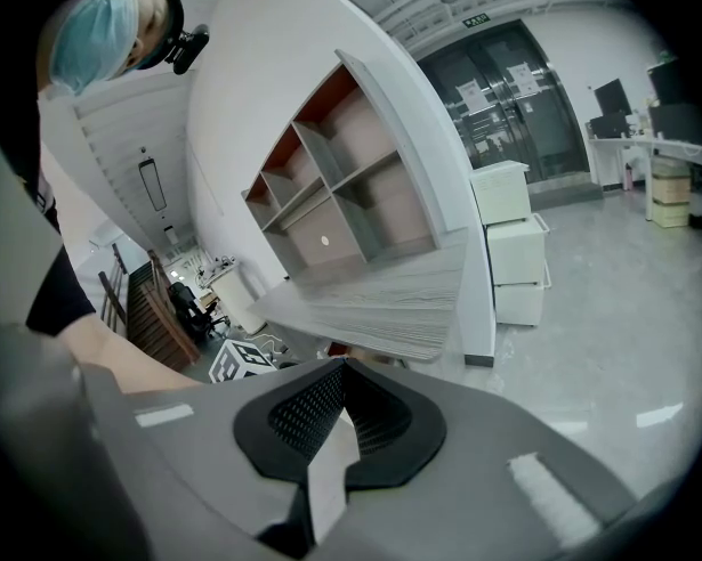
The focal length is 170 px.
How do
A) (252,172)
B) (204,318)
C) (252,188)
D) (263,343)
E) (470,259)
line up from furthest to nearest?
(204,318) > (263,343) > (252,172) > (252,188) > (470,259)

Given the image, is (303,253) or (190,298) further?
(190,298)

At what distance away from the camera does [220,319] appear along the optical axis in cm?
272.4

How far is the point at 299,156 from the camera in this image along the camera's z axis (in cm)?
62.3

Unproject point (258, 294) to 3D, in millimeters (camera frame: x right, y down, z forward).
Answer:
(-1285, 204, 2226)

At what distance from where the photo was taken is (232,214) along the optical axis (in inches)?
53.36

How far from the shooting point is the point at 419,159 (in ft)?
1.336

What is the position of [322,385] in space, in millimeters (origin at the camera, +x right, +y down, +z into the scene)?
(-15, 57, 84)

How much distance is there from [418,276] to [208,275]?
202.9 cm

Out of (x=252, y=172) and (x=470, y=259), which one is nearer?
(x=470, y=259)

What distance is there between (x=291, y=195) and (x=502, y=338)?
1.306 metres

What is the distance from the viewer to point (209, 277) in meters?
1.510

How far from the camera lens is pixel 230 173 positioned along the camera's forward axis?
1.017 metres

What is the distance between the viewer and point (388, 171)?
1.595ft

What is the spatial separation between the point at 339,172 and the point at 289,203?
9.67 inches

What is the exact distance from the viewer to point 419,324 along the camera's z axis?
0.767 ft

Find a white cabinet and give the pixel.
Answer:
(514, 241)

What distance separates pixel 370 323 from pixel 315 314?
182mm
